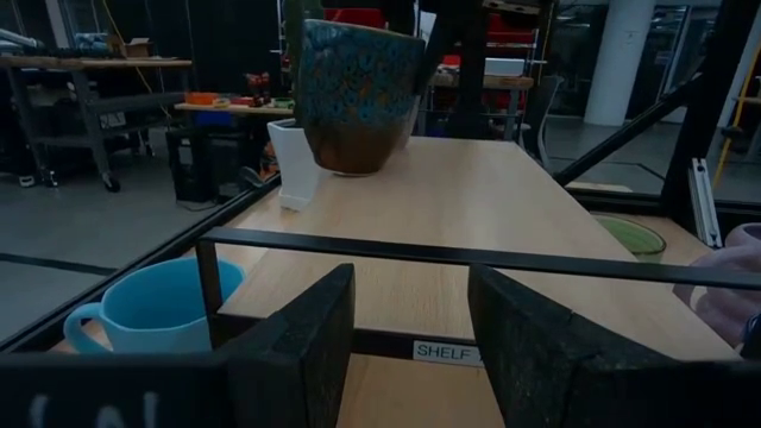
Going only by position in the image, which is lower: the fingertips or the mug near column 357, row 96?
the fingertips

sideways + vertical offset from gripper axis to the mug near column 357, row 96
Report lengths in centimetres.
left by 3.1, up by 4.2

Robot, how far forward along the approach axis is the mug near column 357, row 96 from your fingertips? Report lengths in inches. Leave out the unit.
8.2

